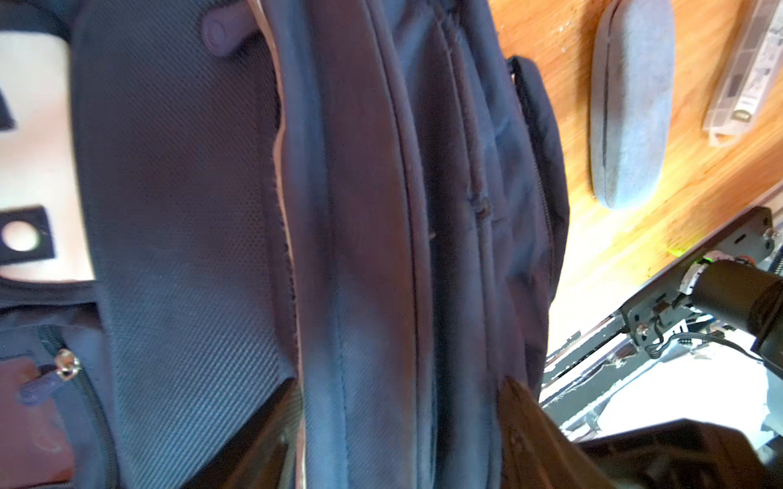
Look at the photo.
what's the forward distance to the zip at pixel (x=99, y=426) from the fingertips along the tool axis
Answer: It's 16 mm.
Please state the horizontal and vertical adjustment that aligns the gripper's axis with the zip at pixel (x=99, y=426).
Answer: You'd move 136 mm left and 42 mm down.
